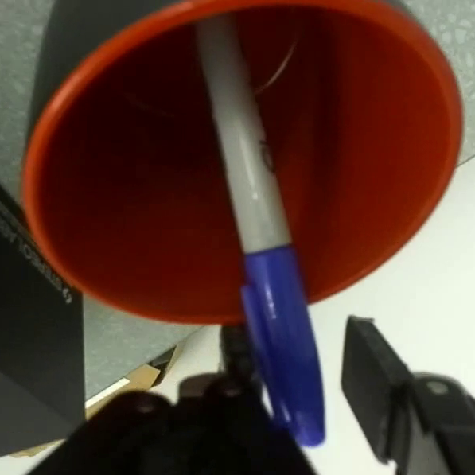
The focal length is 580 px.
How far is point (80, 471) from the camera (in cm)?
9.9
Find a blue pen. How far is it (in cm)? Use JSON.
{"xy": [280, 335], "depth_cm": 13.6}
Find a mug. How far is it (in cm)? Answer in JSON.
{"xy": [147, 175], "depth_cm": 17.3}
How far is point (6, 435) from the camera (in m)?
0.212
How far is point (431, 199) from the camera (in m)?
0.129
